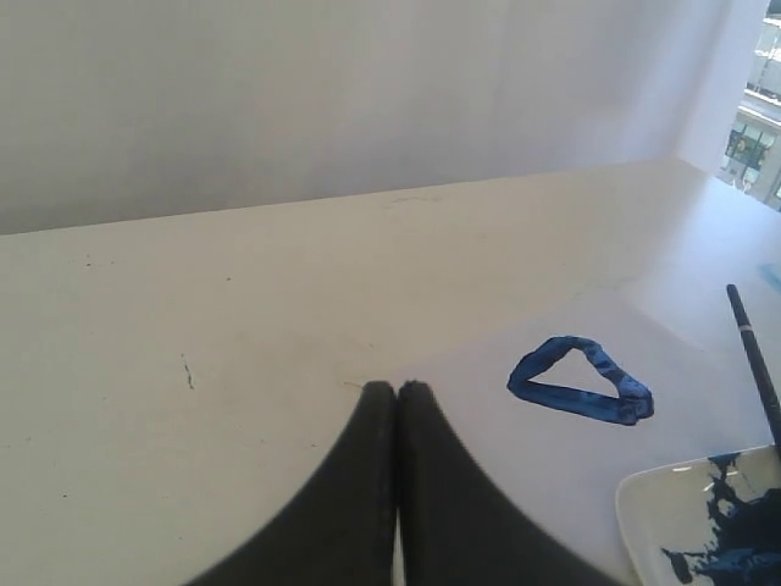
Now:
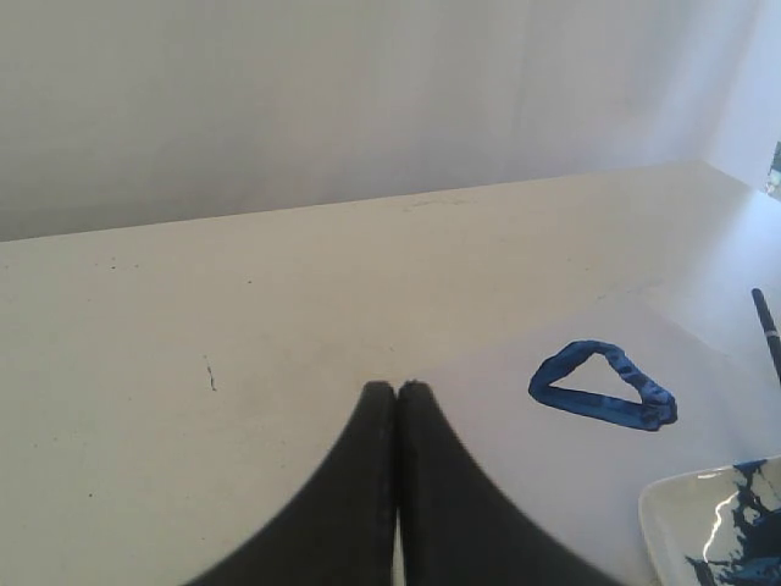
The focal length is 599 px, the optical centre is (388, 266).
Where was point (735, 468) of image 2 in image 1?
[710, 460]
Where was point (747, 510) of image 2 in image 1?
[721, 502]
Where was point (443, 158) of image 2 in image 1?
[423, 154]
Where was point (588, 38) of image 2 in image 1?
[567, 36]
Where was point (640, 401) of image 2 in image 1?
[617, 395]
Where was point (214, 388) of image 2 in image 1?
[192, 387]
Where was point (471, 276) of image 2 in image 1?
[451, 273]
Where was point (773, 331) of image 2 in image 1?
[747, 325]
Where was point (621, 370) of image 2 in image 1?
[599, 365]
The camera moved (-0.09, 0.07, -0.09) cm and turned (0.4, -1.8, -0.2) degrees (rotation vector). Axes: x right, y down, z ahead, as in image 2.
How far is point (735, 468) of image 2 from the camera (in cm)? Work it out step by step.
Match in image 1: (710, 460)
Lens distortion: small
Corrected for the turn = (710, 460) rotated by (-0.4, 1.8, 0.2) degrees = (735, 469)
Parallax in y = 469 - 468 = 1 px, too small to triangulate
Estimated depth ~ 40.2 cm
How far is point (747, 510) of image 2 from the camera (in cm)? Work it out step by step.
Match in image 1: (721, 502)
Lens distortion: small
Corrected for the turn = (721, 502) rotated by (-0.4, 1.8, 0.2) degrees = (746, 512)
Parallax in y = 512 - 510 = 2 px, too small to triangulate
Estimated depth ~ 38.6 cm
